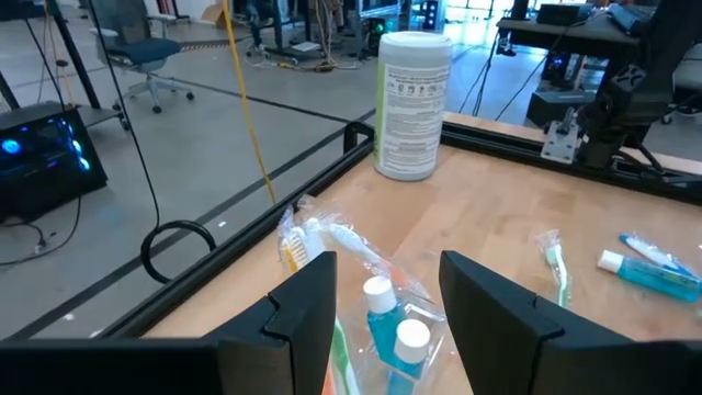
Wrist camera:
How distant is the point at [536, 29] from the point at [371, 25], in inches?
Around 161.1 in.
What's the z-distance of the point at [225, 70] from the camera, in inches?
165.9 in, roughly.
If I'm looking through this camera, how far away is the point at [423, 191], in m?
Close to 0.565 m.
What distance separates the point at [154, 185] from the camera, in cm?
It's about 215.6 cm away.
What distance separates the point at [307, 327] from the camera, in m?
It's about 0.069 m away.
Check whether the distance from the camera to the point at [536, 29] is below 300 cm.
yes
